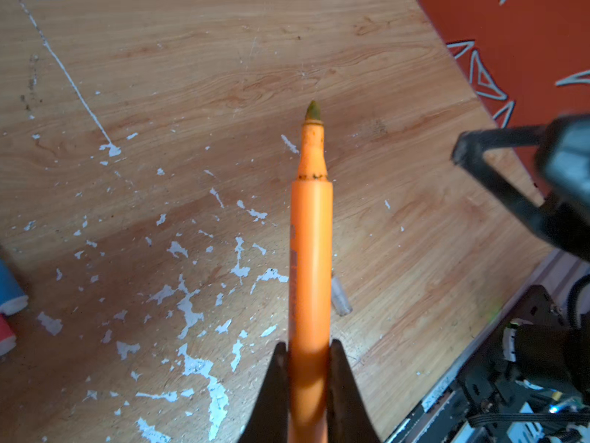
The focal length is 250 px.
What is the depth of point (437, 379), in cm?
26.9
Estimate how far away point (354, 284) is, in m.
0.270
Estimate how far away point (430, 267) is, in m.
0.307
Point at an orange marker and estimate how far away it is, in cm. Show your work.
Location: (311, 192)
Edge pixels: (289, 271), (330, 272)
Size in the image = sqrt((330 - 289)^2 + (272 - 271)^2) = 41 px
True size ≈ 1.3 cm
Depth = focal length * true size / size in the image = 250 * 1.3 / 41 = 7.9 cm
